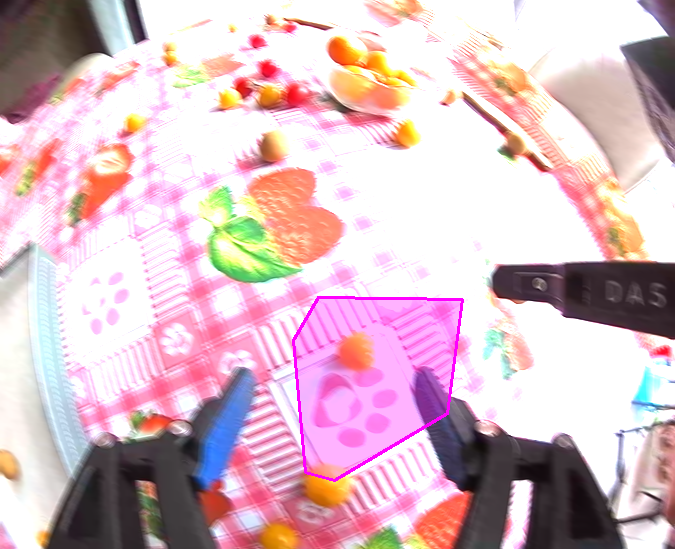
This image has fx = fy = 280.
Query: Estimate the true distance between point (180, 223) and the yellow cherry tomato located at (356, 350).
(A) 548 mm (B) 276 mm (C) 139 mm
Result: C
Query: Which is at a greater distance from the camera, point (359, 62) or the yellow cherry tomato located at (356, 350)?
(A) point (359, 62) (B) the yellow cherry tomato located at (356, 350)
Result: A
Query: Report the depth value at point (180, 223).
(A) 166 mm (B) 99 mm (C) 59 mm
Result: A
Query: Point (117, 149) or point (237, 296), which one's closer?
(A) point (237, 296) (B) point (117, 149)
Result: A
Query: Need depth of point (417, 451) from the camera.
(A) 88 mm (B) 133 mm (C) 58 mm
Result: B
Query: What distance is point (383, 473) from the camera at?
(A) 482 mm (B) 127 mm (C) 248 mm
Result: B
